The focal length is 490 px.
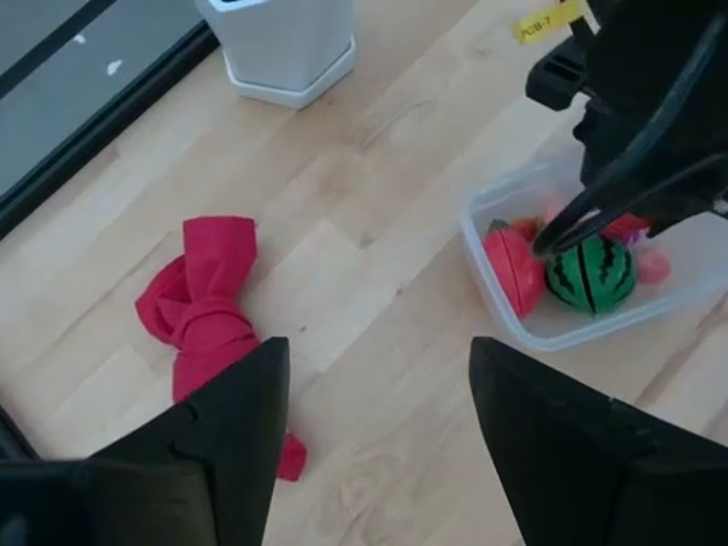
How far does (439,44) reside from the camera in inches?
18.58

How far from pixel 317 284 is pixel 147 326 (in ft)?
0.467

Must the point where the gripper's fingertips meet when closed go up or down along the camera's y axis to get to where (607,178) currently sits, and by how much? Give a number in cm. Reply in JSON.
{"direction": "up", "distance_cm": 6.4}

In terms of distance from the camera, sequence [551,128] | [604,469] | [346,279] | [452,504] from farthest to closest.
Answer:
[551,128] > [346,279] > [452,504] > [604,469]

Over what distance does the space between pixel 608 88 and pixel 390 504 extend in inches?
12.24

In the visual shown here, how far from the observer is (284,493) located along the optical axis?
1.225 feet

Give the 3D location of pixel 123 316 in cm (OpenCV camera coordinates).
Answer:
(-20.8, 3.7, 41.3)

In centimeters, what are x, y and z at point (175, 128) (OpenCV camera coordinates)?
(-18.0, -13.8, 45.8)

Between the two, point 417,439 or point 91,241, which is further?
point 91,241

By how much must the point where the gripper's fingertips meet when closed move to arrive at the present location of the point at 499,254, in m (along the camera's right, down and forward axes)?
(0.095, -0.034, 0.258)

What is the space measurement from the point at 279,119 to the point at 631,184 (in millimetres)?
321

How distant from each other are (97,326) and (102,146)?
0.173 metres

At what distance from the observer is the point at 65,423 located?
1.285 ft

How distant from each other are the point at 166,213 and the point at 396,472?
0.297 m

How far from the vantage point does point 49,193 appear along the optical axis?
0.442m

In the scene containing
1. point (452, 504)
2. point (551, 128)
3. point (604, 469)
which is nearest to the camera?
point (604, 469)

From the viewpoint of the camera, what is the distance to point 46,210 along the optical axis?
441 mm

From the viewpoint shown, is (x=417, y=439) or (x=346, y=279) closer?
(x=417, y=439)

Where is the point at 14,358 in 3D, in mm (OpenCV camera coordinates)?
(-304, 74, 407)

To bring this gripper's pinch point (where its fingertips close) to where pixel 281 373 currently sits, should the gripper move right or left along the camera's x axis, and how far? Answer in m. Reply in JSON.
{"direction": "left", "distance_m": 0.020}

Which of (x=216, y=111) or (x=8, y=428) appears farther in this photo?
(x=216, y=111)

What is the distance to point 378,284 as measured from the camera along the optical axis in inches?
16.28

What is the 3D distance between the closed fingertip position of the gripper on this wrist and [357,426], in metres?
0.293

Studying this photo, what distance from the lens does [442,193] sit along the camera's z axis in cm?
43.2

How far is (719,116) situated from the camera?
0.570 feet

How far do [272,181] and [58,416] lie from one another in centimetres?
27.0

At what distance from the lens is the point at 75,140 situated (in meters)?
0.438
